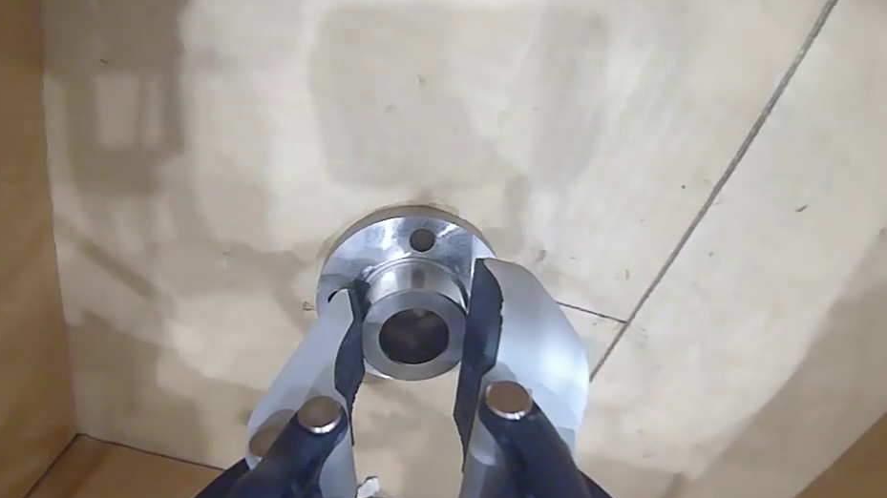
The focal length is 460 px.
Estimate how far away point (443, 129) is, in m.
0.12
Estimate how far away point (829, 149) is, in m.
0.12
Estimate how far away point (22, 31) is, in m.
0.10
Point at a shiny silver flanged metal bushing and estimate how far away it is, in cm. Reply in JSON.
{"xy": [409, 260], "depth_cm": 12.9}
